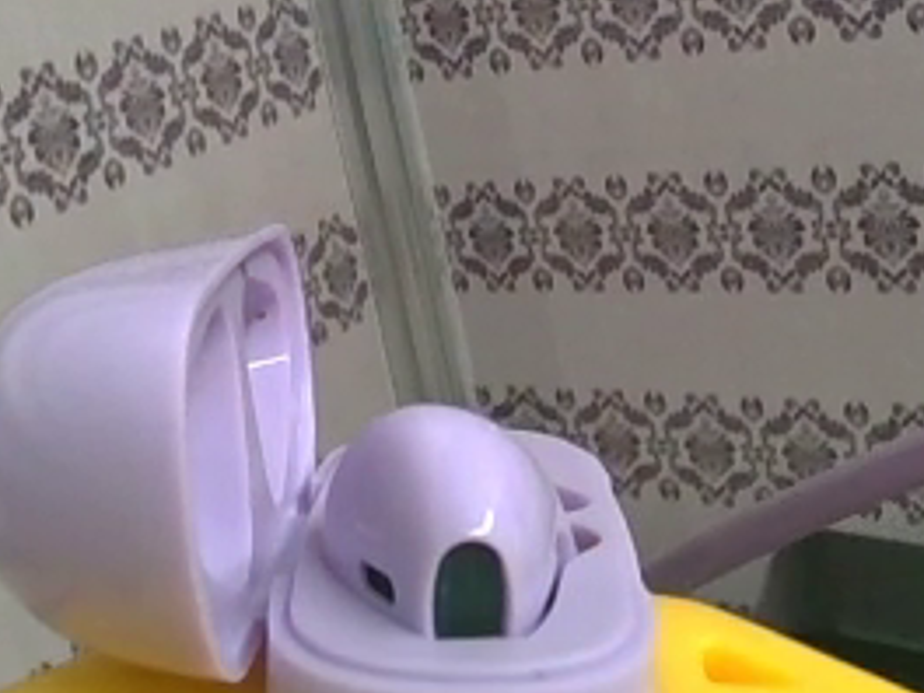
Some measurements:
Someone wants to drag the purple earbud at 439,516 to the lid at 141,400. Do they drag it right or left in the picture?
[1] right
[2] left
2
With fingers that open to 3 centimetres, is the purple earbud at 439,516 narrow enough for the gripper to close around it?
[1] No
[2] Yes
2
